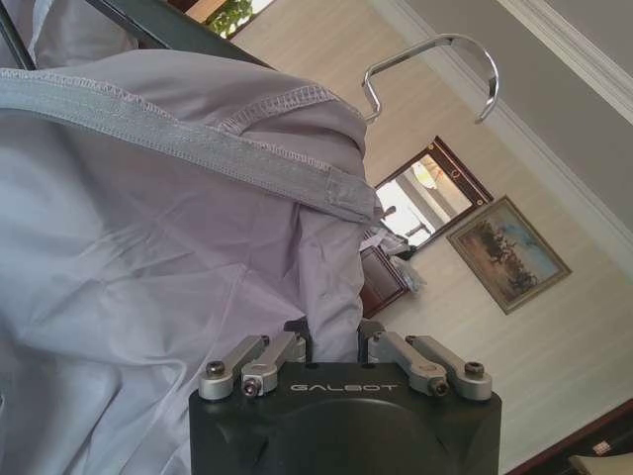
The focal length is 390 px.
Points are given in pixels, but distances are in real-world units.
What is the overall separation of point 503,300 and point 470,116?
1640 millimetres

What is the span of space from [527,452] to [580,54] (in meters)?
2.90

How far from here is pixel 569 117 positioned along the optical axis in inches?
107.68

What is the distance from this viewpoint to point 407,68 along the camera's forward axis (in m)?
3.68

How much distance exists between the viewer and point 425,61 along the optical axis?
11.946 feet

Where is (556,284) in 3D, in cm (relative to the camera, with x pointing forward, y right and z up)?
(312.4, 198.8, -36.3)

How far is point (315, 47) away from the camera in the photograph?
3.99 metres

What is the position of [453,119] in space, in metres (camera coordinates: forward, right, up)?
(3.526, 1.293, 1.106)

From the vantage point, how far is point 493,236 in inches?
129.70

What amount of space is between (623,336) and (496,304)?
0.93 meters

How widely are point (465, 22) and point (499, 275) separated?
2082mm

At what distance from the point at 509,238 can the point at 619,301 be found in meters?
0.92

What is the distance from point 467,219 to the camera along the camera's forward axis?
3.35 metres

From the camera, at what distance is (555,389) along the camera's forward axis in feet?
9.93

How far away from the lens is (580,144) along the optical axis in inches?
111.89

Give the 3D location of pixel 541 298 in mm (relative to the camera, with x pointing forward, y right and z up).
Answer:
(3141, 1876, -478)

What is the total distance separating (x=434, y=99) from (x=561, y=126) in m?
1.12

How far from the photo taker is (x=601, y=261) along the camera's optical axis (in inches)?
120.49
